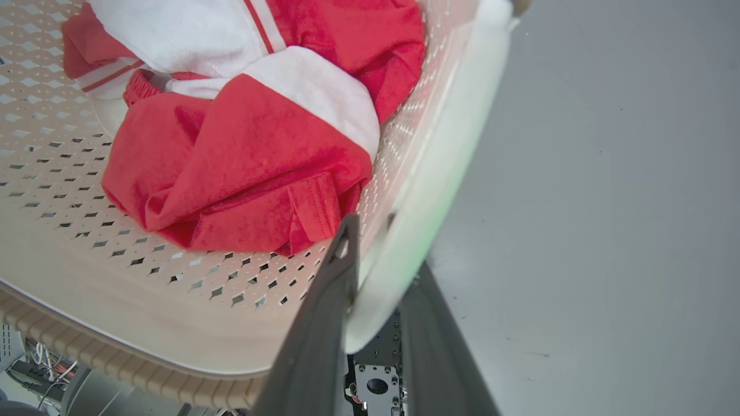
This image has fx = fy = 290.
how far away is the clothes at column 242, row 173 from the camera in this shot
Answer in cm. Round it.
17 centimeters
Give the depth of the point at column 450, row 252 relative to the camera. Answer in cm. Round it.
42 centimeters
Q: distance between the clothes at column 242, row 173 and the point at column 450, row 252? Answer in cm. Round it.
32 centimeters
Is the separation between the point at column 534, row 210 and the camera under 81 centimeters? Answer yes or no.
yes
How far from the camera would you say the point at column 517, row 98 is? Answer in cm. Round it.
38 centimeters
What distance is the point at column 625, row 38 from the camera at? Answer in cm. Round it.
35 centimeters
Range to the point at column 475, row 189? Answer in cm. Round it.
40 centimeters
Work out how far the point at column 632, row 51 is from the camera's viewpoint. Answer in cm. Round it.
35 centimeters
